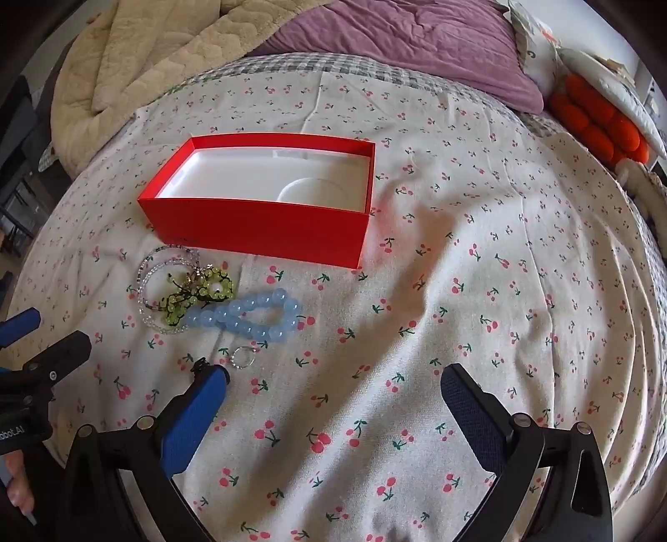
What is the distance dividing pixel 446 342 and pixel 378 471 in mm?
98

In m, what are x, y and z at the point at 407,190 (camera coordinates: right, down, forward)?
(0.073, -0.103, 0.238)

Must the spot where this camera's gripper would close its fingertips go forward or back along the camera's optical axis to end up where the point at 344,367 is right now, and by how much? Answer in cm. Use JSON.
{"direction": "forward", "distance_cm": 3.0}

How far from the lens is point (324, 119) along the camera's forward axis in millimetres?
287

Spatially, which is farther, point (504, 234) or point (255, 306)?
point (504, 234)

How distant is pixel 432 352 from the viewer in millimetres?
165

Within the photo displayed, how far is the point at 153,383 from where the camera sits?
0.467 ft

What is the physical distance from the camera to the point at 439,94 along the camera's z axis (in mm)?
307

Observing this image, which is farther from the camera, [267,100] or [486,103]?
[486,103]

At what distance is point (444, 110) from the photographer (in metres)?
0.306

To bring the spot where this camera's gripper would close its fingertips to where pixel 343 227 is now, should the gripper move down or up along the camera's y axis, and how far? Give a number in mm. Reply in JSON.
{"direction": "up", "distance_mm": 77}

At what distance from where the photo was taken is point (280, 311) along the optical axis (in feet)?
0.587

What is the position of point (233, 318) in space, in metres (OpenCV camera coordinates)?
(-0.071, 0.018, 0.170)

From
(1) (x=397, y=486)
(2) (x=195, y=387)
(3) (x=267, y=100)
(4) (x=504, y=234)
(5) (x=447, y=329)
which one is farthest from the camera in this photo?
(3) (x=267, y=100)

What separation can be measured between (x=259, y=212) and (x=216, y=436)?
0.472 ft

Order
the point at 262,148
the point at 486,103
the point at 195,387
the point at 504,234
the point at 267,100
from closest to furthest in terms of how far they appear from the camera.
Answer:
1. the point at 195,387
2. the point at 262,148
3. the point at 504,234
4. the point at 267,100
5. the point at 486,103

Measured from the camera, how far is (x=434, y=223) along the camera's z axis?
0.210 meters

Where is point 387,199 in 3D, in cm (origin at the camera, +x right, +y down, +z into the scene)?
(5.1, -9.0, 23.2)

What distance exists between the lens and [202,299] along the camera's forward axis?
176 mm

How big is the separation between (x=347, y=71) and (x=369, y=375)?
18.37 inches

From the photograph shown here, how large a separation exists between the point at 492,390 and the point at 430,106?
399 mm

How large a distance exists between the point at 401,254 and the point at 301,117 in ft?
0.811

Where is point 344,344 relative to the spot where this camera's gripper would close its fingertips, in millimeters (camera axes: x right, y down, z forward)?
(5, -3, 41)

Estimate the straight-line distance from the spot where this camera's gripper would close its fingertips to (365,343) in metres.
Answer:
0.042

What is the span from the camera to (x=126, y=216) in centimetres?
19.7

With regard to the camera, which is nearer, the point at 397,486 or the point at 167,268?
the point at 397,486

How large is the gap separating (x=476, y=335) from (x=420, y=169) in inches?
7.46
